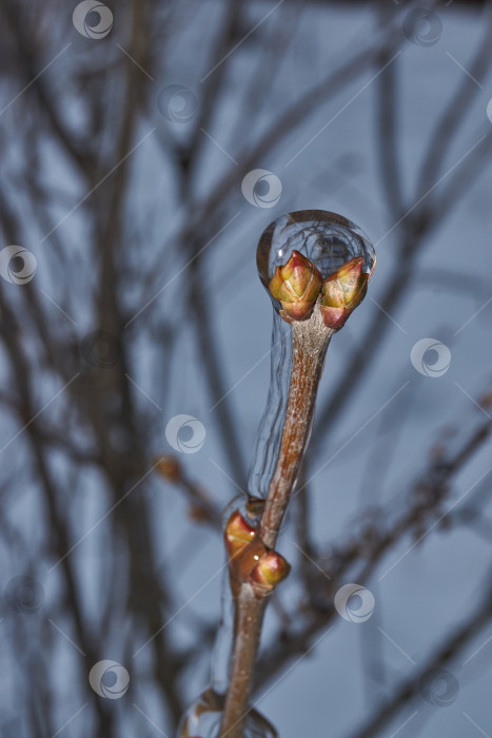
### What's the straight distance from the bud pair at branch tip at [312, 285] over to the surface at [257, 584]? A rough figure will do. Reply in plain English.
Straight-line distance, the bud pair at branch tip at [312, 285] to the surface at [257, 584]: 5 centimeters.

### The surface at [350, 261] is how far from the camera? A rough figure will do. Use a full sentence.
The distance from the camera to the surface at [350, 261] is 20 centimeters.

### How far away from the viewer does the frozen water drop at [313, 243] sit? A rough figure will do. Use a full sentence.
The z-distance from the camera to the frozen water drop at [313, 243] is 21 centimeters.

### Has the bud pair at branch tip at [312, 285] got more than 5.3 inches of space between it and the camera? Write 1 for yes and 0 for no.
1

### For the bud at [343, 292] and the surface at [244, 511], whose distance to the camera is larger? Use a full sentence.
Between the bud at [343, 292] and the surface at [244, 511], the object deeper in the scene is the surface at [244, 511].

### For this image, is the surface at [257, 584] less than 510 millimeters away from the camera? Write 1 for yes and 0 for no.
1

